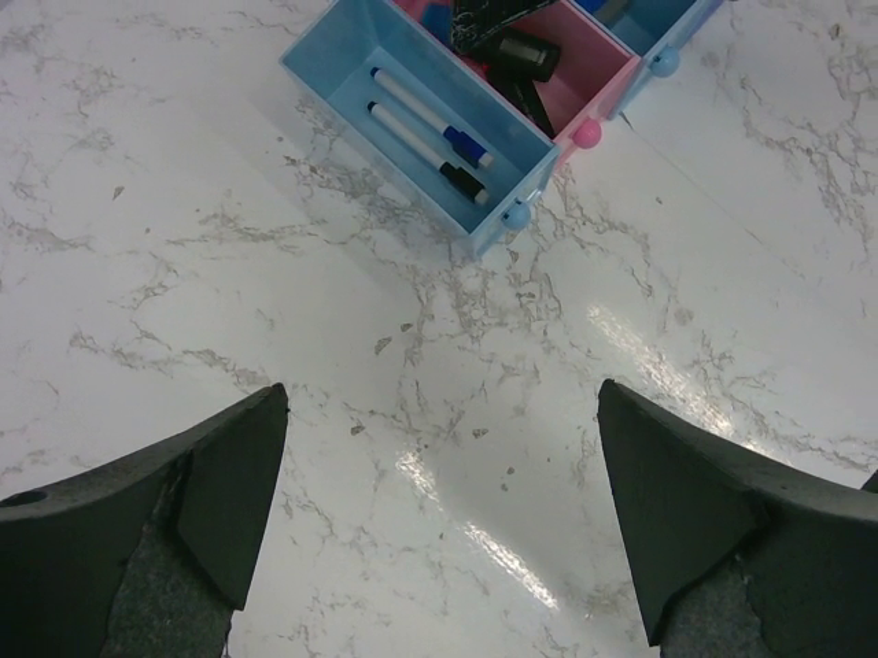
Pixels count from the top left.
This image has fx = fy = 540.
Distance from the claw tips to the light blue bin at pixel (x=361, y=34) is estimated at 31.9 centimeters.
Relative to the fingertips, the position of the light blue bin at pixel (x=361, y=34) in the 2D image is higher.
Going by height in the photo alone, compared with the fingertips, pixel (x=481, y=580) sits lower.
